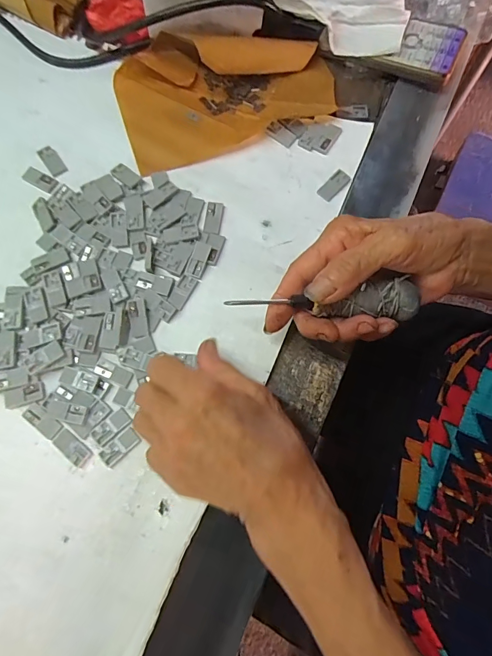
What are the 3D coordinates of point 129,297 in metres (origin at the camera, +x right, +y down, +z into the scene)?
(-0.090, -0.023, 0.303)

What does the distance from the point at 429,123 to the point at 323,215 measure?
134mm

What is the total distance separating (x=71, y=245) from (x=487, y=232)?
304 millimetres

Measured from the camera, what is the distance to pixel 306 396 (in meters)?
0.29

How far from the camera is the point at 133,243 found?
12.68 inches

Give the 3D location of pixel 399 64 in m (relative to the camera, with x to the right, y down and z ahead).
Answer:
(0.137, -0.235, 0.349)

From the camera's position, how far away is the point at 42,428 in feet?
0.93

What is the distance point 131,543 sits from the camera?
10.26 inches

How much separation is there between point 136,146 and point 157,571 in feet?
1.10

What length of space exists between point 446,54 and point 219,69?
199 millimetres

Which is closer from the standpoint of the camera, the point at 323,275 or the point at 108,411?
the point at 323,275

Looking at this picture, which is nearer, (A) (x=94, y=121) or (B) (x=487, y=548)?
(B) (x=487, y=548)

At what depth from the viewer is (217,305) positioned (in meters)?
0.30

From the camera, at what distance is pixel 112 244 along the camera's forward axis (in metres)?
0.32

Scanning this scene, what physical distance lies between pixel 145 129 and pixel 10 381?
0.792ft

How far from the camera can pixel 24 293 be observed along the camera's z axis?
0.31 m

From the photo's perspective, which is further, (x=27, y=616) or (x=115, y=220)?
(x=115, y=220)

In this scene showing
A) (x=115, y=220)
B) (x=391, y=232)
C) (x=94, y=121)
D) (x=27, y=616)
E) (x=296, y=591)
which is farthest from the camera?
(x=94, y=121)

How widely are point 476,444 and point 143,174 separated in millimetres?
330

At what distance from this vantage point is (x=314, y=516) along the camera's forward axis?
0.19 metres

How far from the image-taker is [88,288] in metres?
0.31

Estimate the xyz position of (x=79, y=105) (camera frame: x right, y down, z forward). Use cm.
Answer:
(-15.6, -20.8, 37.0)

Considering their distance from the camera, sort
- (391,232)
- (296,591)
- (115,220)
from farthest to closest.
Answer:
(115,220)
(391,232)
(296,591)
